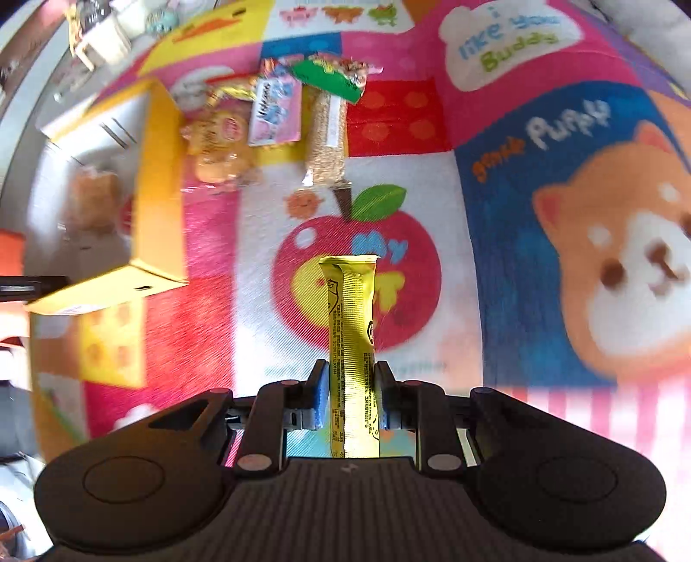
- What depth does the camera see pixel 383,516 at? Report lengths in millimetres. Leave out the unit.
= 43
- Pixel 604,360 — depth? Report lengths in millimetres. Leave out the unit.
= 129
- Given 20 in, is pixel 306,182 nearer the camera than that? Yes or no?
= Yes.
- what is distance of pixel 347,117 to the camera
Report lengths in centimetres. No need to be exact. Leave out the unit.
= 26
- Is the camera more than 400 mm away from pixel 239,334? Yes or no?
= No.
